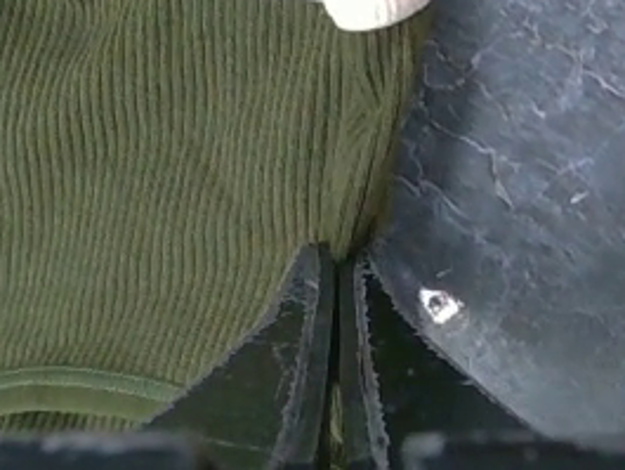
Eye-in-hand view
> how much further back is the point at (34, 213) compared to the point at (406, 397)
about 8.8 cm
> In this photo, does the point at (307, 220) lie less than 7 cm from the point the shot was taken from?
no
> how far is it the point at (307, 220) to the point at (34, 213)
about 5.5 cm
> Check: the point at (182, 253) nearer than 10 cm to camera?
no
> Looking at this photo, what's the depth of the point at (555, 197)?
about 14.1 cm
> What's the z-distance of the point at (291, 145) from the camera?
about 15.2 cm
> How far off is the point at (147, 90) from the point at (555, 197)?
about 7.1 cm
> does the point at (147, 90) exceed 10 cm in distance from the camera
yes
